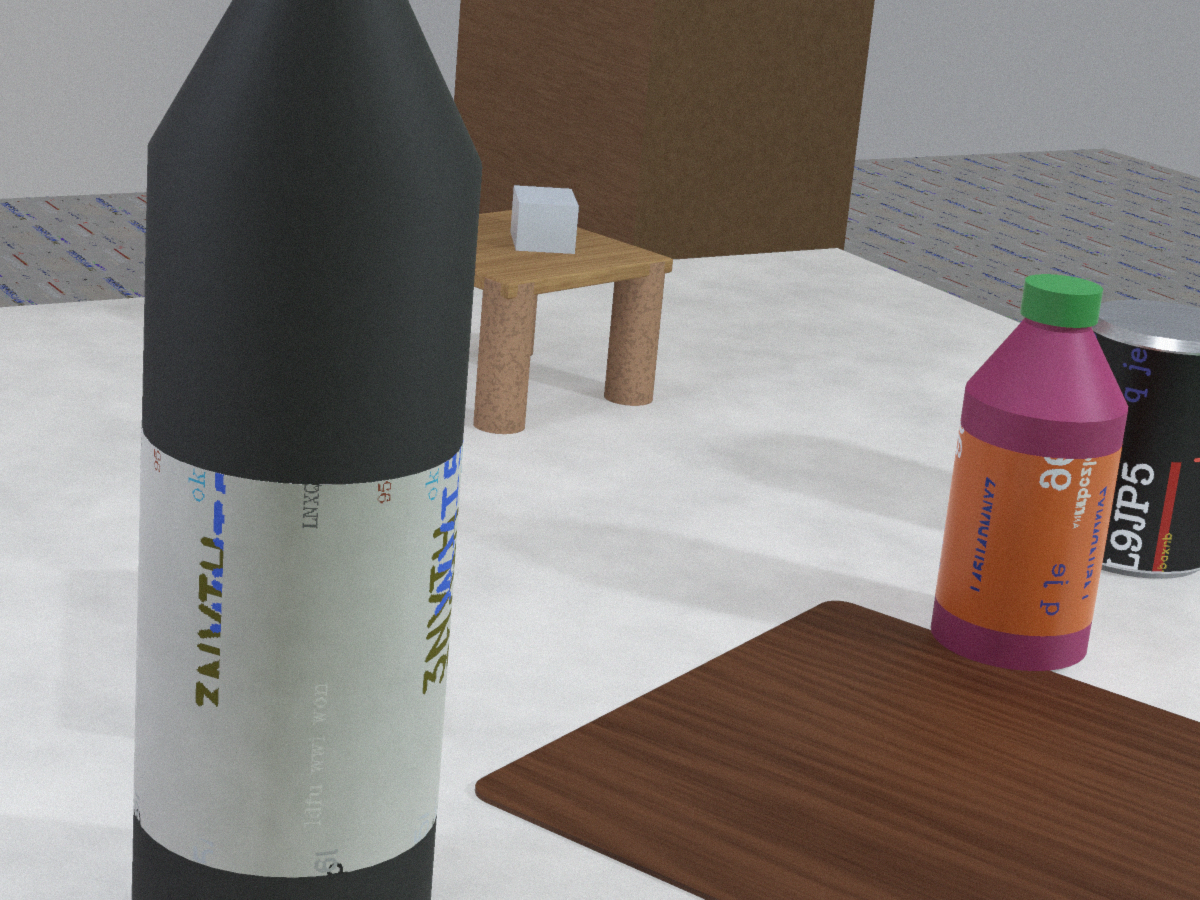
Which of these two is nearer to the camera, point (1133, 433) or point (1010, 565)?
point (1010, 565)

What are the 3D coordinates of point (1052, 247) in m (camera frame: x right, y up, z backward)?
(1.118, 0.500, -5.620)

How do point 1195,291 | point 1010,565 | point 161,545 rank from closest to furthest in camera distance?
point 161,545
point 1010,565
point 1195,291

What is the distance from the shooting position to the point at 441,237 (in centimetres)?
58.5

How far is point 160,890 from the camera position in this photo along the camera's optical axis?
640 mm

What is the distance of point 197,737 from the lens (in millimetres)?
616

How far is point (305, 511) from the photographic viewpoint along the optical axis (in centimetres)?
59.0

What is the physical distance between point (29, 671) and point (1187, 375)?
496 mm

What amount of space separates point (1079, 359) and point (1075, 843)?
0.199m

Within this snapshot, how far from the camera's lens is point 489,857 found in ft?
2.379

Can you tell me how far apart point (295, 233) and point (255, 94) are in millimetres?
36

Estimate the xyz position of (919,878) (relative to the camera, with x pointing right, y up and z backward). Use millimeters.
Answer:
(103, -138, -732)

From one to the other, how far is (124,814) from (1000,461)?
0.357m

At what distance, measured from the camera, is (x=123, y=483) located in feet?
3.323

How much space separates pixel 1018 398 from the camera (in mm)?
869

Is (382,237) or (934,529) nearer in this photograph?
(382,237)

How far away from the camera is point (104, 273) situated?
4.651 metres

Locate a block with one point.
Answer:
(544, 219)
